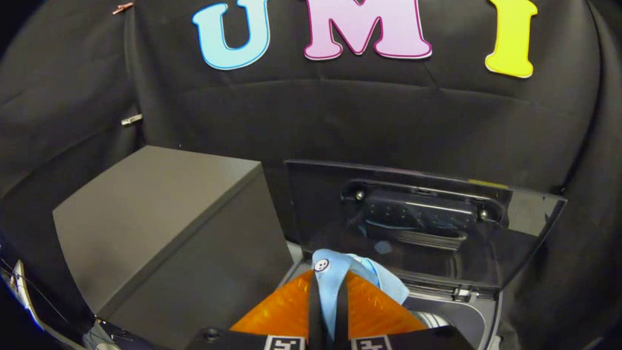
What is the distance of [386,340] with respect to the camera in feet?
0.20

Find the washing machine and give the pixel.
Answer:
(472, 317)

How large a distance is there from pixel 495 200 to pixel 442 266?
15.1cm

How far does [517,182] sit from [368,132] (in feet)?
1.85

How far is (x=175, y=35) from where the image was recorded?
0.67 m

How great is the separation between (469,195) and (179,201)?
33.4 centimetres

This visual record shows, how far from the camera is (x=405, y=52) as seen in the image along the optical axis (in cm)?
53.4

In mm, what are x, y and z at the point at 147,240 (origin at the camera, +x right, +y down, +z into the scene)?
(-173, 77, 206)

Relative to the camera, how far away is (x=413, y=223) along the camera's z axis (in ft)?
0.86

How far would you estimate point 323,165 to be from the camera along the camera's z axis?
299mm

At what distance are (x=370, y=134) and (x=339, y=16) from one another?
417 mm

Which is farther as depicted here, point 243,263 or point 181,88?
point 181,88

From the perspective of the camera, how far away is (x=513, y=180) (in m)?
0.61

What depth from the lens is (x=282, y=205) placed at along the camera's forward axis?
1.03m

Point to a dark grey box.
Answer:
[170,239]

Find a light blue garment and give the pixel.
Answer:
(327,267)

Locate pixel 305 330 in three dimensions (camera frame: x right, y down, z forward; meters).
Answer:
(-0.004, 0.069, 0.077)

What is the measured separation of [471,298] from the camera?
281mm

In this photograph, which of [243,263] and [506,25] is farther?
[506,25]

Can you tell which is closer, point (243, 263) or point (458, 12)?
point (243, 263)
